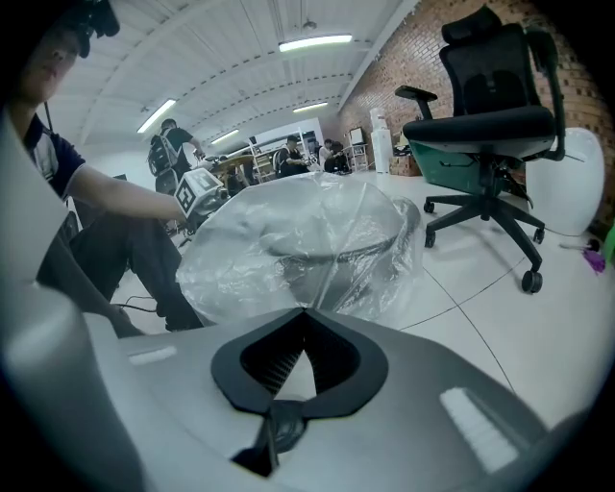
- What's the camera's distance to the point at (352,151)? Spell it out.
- twelve feet
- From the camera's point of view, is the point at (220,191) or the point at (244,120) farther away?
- the point at (244,120)
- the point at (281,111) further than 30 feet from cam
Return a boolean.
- false
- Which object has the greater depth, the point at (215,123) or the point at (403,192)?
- the point at (215,123)
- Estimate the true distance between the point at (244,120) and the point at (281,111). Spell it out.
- five feet
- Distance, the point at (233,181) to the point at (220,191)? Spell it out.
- eleven feet
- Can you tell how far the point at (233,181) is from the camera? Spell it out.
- ten feet
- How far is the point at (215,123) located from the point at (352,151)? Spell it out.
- fifteen feet
